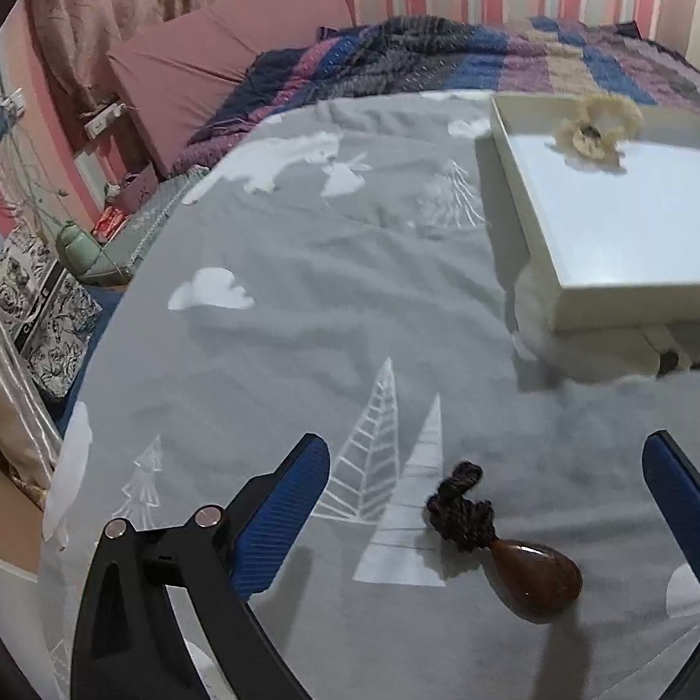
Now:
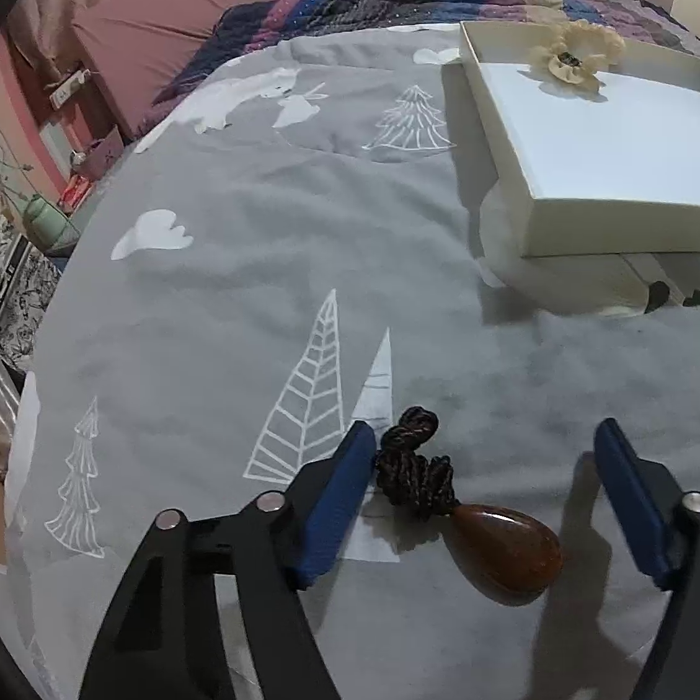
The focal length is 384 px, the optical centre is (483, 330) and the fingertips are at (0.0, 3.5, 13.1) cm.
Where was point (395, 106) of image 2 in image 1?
[434, 182]
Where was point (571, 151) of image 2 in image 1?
[594, 229]
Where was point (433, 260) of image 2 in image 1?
[475, 334]
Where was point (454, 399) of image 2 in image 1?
[495, 454]
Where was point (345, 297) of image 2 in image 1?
[399, 365]
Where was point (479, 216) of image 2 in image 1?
[514, 294]
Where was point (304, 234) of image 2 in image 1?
[360, 305]
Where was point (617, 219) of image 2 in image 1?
[634, 300]
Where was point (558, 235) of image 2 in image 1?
[583, 315]
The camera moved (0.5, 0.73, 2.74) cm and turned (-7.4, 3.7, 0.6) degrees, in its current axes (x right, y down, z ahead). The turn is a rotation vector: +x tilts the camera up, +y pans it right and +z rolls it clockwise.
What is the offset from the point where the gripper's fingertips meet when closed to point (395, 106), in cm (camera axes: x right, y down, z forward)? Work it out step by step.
Match in image 1: (434, 182)
Lens distortion: too large to triangulate
Estimated depth ~ 21.6 cm
Right of the camera ~ -5.8 cm
Down from the camera ~ -14.7 cm
Offset = (right, down, depth) - fingertips = (-5.8, -14.7, 21.6) - (0.0, 3.5, 13.1) = (-5.8, -18.2, 8.5) cm
Between the fingers? no
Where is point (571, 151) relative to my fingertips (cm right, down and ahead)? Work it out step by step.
Match in image 1: (594, 229)
Lens distortion: too large to triangulate
Estimated depth ~ 20.2 cm
Right of the camera ~ 5.1 cm
Down from the camera ~ -10.4 cm
Offset = (right, down, depth) - fingertips = (5.1, -10.4, 20.2) - (0.0, 3.5, 13.1) = (5.1, -13.9, 7.1) cm
Between the fingers? no
